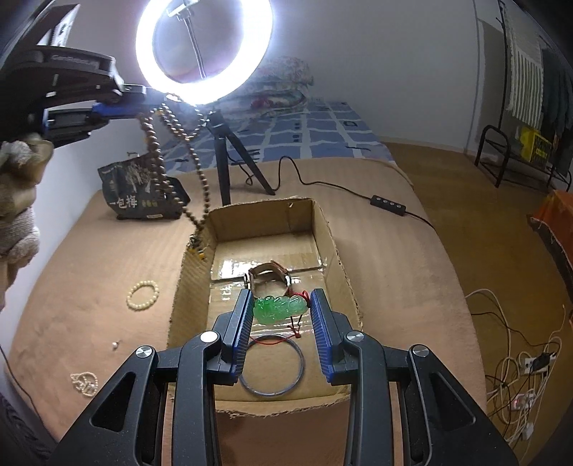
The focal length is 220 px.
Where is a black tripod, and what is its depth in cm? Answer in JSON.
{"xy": [217, 125], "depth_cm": 32.8}
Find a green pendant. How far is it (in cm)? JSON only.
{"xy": [269, 309], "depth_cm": 11.8}
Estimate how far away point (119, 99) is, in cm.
10.1
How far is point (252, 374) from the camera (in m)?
0.196
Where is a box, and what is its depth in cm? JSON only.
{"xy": [289, 232], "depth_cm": 34.6}
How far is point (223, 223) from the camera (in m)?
0.327
